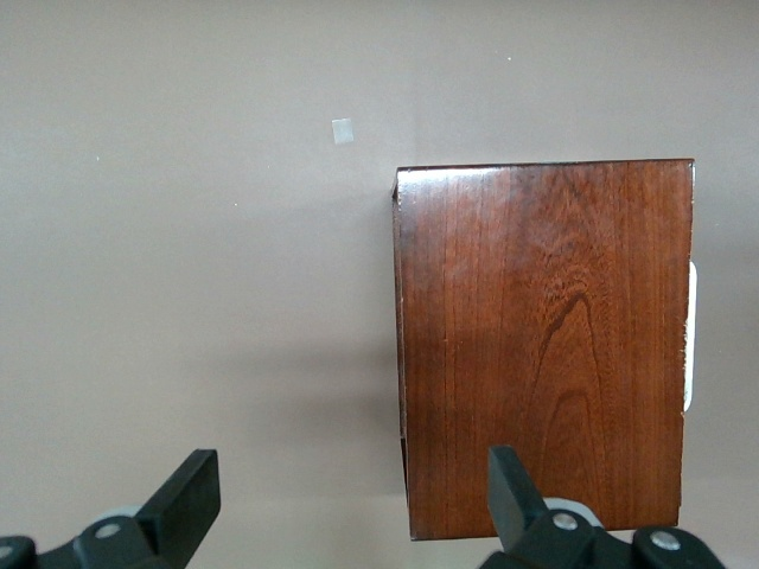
left or right from the jaws to the block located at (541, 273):
right
the block distance along gripper axis:
24.1 centimetres
